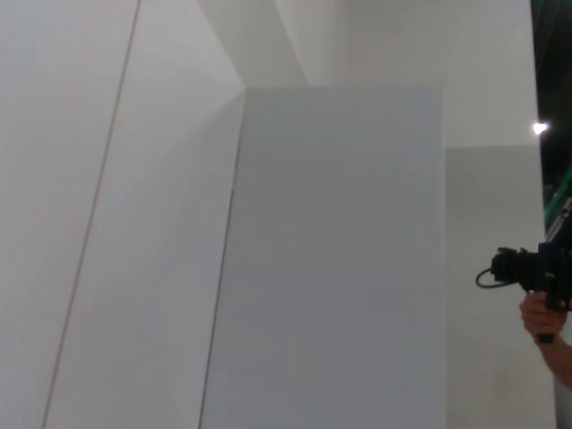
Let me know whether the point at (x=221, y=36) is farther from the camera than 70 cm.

Yes

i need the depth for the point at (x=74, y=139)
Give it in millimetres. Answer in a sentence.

The distance from the camera to the point at (x=74, y=139) is 583 mm.

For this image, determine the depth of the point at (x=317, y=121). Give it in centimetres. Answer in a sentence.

From the viewpoint of this photo, the point at (x=317, y=121) is 102.3 cm away.

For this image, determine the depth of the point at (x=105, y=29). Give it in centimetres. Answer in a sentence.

The camera is separated from the point at (x=105, y=29) by 63.7 cm.

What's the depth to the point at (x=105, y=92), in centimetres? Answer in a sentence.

Measured from the camera, the point at (x=105, y=92) is 63.8 cm away.

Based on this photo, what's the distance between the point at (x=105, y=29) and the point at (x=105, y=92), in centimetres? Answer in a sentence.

A string stretched from the point at (x=105, y=29) to the point at (x=105, y=92) would measure 7.3 cm.

